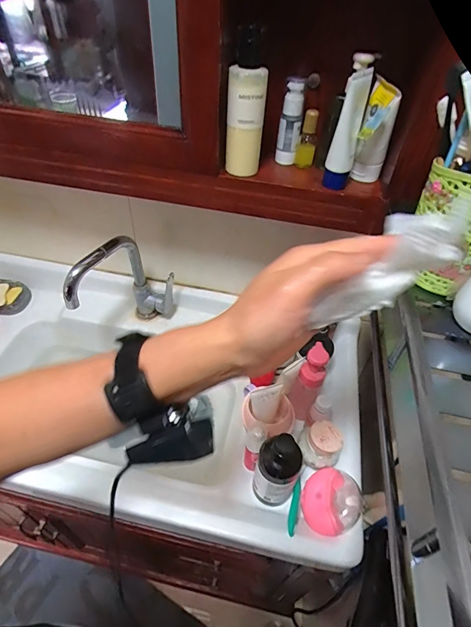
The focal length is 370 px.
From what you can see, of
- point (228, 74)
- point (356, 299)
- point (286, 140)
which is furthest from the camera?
point (286, 140)

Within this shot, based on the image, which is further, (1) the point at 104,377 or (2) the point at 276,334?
(1) the point at 104,377

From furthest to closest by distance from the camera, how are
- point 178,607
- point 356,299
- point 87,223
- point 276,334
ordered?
point 178,607
point 87,223
point 356,299
point 276,334

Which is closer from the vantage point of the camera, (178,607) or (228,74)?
(228,74)

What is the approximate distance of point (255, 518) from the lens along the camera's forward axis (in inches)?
23.81

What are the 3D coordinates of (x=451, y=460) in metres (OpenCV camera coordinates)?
(0.175, 0.119, 0.296)

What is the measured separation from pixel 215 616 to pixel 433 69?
1.431m

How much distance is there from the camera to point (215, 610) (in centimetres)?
112.8

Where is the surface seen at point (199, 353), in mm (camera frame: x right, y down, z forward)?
(-25, 28, 255)

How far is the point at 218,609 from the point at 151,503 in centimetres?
80.8

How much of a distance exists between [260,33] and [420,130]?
23.6 cm

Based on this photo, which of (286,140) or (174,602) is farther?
(174,602)

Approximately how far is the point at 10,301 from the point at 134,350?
0.775m

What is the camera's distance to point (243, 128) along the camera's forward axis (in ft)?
1.678

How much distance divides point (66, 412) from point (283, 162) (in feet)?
1.648

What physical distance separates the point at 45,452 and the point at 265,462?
0.366m

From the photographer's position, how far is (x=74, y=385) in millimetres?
274

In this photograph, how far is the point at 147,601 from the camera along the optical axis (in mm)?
1085

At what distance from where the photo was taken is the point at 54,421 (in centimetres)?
27.1

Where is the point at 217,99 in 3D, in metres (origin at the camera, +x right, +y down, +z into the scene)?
(-0.024, -0.288, 0.494)

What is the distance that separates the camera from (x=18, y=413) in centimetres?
27.3

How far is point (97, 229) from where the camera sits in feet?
2.542

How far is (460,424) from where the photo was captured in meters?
0.318
